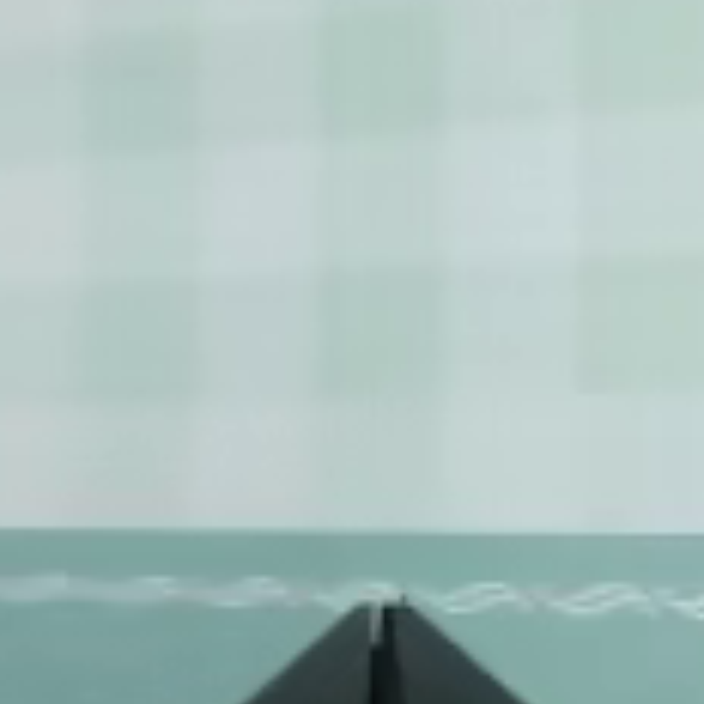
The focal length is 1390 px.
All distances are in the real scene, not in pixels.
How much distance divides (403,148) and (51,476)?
0.156m

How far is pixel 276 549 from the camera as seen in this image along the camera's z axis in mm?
434

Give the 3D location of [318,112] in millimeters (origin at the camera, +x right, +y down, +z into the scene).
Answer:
(-10, -74, 428)

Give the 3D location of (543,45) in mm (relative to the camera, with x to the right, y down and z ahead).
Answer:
(56, -90, 407)

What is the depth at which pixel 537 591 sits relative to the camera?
1.350ft

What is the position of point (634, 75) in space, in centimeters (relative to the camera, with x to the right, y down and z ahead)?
(8.1, -7.9, 39.9)

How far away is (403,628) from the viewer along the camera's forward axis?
0.184 meters

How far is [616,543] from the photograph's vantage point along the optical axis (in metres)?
0.404

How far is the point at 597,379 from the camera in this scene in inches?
15.96

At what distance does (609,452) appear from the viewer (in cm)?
40.4

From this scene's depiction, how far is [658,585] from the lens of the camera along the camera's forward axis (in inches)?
15.79

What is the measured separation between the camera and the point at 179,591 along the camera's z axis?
443mm

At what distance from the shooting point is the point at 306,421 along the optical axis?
1.408ft

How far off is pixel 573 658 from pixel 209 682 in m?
0.116

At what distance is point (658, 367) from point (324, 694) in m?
0.261

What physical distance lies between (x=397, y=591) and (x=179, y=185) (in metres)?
0.145

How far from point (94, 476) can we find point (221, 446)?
0.149 feet

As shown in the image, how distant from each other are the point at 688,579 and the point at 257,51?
206mm
